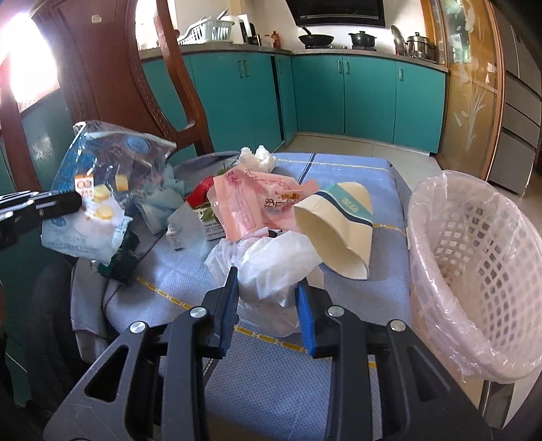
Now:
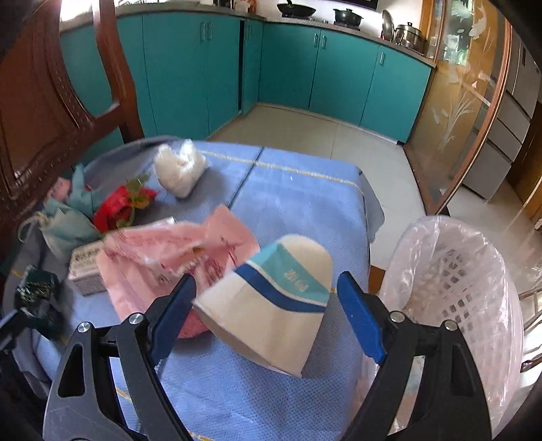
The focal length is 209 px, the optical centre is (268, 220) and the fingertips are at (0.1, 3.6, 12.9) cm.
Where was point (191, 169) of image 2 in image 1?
[267, 162]
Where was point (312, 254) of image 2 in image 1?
[356, 189]
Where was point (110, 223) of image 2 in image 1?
[206, 197]
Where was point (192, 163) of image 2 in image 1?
[267, 159]
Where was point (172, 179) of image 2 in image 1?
[254, 168]
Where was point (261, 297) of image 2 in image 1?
[333, 206]
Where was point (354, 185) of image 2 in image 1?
[385, 170]
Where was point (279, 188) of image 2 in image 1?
[332, 175]
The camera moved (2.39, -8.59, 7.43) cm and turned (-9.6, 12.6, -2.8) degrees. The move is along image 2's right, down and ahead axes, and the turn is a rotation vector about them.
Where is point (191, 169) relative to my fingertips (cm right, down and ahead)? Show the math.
In image 1: (267, 162)
Lens distortion: small
Corrected for the turn = (267, 162) rotated by (9.6, -12.6, 2.8) degrees = (223, 119)
Parallax in y = 119 − 169 = -50 px
Pixels from centre = 119 − 220 = -101 px
Depth = (focal length × move down − pixels from centre × move ahead) / parallax = (209 × (-8.59) − (-101) × 7.43) / (-50) = (-1795.31 − (-750.43)) / (-50) = -1044.88 / (-50) = 20.9 cm
Right of the camera ≈ -8.3 cm
Down from the camera ≈ -5.5 cm
Offset = (right, down, depth) − fingertips = (-8.3, -5.5, 20.9) − (0.1, 3.6, 12.9) = (-8.4, -9.1, 8.0) cm
Is that point where the fingertips would close? no
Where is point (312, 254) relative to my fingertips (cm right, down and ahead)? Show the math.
In image 1: (356, 189)
Lens distortion: small
Corrected for the turn = (356, 189) rotated by (9.6, -12.6, 2.8) degrees = (310, 158)
Parallax in y = 158 − 254 = -96 px
Pixels from centre = 158 − 220 = -62 px
Depth = (focal length × move down − pixels from centre × move ahead) / parallax = (209 × (-8.59) − (-62) × 7.43) / (-96) = (-1795.31 − (-460.66)) / (-96) = -1334.65 / (-96) = 13.9 cm
Right of the camera = (x − centre x) × depth / focal length = (312 − 268) × 13.9 / 209 = 2.9 cm
Down from the camera = (y − centre y) × depth / focal length = (254 − 220) × 13.9 / 209 = 2.3 cm
Offset = (right, down, depth) − fingertips = (2.9, 2.3, 13.9) − (0.1, 3.6, 12.9) = (2.8, -1.3, 1.0) cm
Is that point where the fingertips would close? maybe
